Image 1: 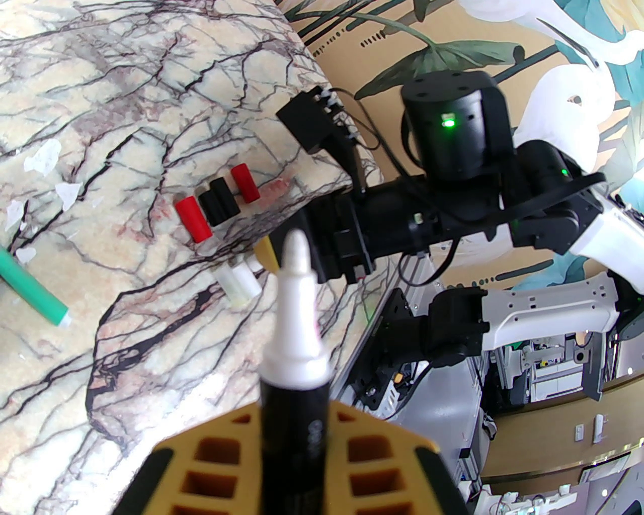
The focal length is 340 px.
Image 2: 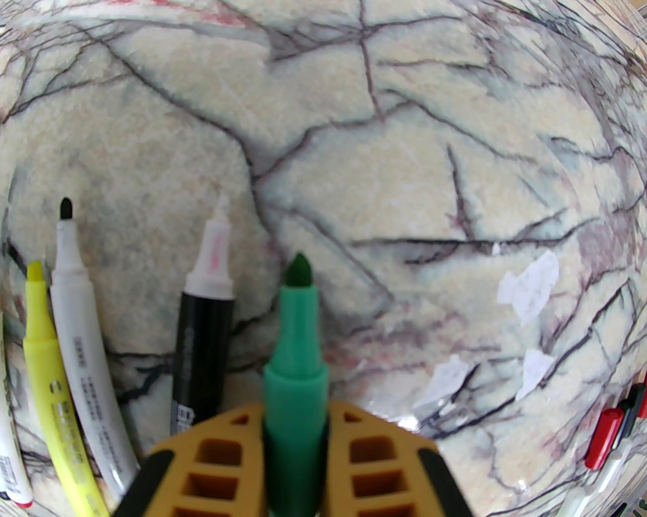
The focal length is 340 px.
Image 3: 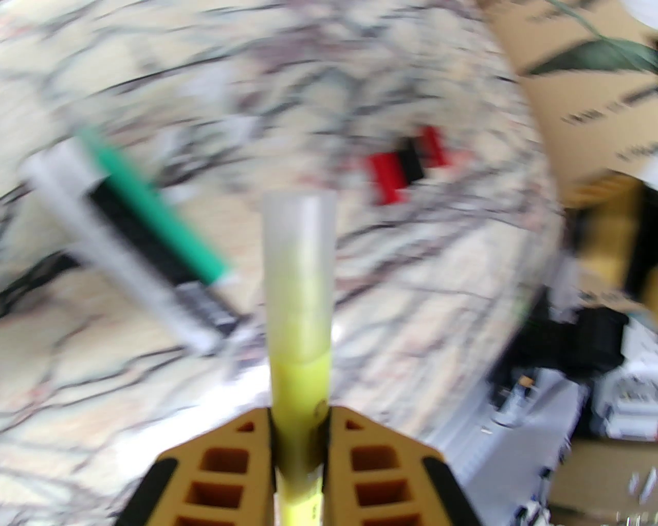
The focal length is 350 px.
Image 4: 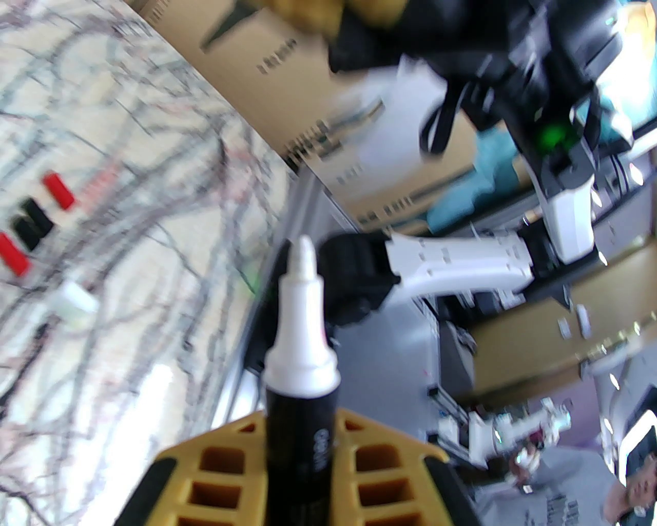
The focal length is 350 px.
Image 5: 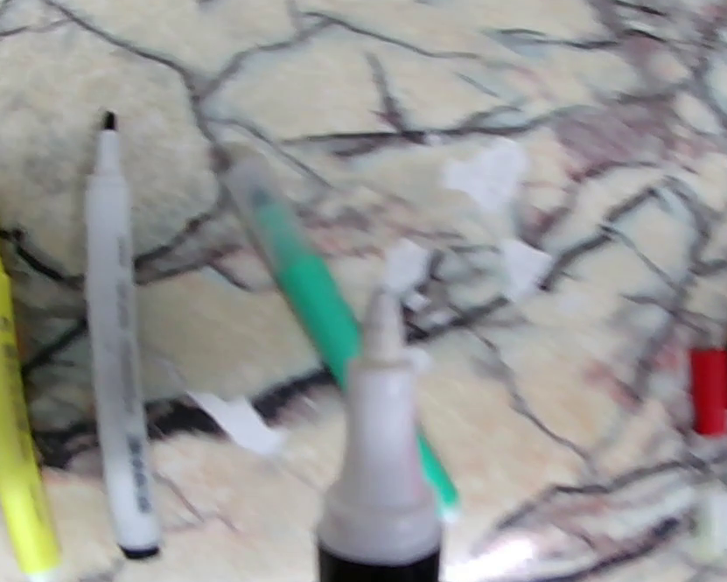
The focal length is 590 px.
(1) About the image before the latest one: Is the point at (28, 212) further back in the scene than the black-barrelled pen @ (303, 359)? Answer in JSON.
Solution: {"value": true}
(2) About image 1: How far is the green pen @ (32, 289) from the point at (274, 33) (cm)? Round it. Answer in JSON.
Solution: {"value_cm": 52}
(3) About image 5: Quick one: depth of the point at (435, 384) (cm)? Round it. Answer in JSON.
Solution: {"value_cm": 19}
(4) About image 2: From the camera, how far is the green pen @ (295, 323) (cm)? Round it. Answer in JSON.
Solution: {"value_cm": 7}
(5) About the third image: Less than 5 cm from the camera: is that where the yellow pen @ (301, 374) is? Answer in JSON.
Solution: {"value": false}
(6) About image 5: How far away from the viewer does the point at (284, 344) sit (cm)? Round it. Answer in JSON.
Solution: {"value_cm": 18}
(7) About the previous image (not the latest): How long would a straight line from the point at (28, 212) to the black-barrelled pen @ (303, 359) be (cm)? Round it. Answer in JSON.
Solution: {"value_cm": 28}
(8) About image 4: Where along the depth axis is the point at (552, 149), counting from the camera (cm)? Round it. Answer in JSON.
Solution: {"value_cm": 16}
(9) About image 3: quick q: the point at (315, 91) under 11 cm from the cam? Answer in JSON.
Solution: {"value": false}
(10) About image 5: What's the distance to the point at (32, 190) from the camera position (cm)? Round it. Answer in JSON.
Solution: {"value_cm": 16}
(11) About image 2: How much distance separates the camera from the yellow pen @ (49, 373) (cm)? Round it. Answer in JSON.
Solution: {"value_cm": 8}
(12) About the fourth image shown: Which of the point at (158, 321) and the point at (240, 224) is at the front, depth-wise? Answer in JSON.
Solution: {"value": "point at (158, 321)"}
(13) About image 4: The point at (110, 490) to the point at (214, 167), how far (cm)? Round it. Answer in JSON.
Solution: {"value_cm": 39}
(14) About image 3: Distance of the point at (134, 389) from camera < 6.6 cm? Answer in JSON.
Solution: {"value": false}
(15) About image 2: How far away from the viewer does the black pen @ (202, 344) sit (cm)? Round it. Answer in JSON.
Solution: {"value_cm": 8}
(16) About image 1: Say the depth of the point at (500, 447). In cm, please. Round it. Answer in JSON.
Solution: {"value_cm": 223}
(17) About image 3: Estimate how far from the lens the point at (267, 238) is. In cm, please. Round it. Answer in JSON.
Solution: {"value_cm": 7}
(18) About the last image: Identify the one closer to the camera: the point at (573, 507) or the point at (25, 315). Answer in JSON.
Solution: {"value": "point at (25, 315)"}
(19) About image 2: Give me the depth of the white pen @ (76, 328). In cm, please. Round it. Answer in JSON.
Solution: {"value_cm": 8}
